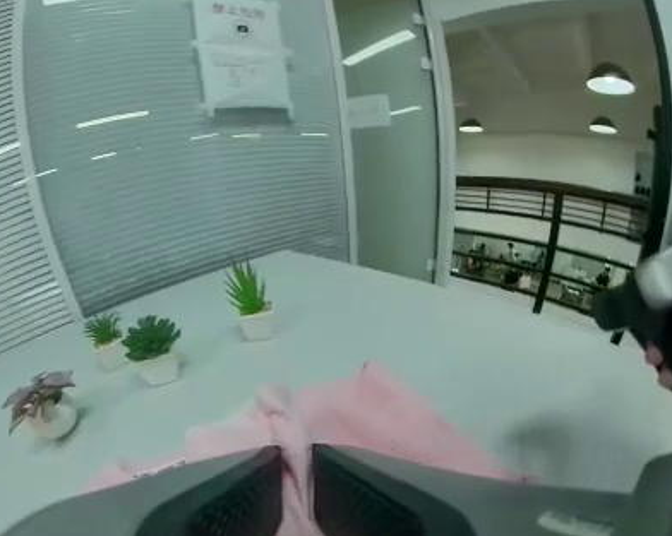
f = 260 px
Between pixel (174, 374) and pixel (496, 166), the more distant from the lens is pixel (496, 166).
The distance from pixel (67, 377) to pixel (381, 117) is 1.76 metres.
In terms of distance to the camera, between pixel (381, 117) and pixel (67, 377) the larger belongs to pixel (381, 117).
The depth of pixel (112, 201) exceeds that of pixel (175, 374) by 0.30 metres.
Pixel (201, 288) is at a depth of 0.60 metres.
